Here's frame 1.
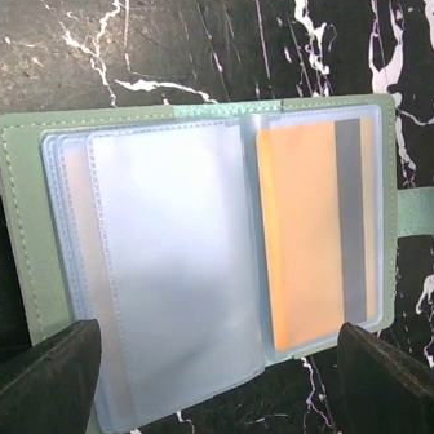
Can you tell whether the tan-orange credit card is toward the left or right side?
right
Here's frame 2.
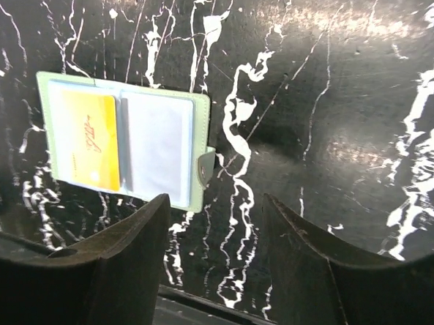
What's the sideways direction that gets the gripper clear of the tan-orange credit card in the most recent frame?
right
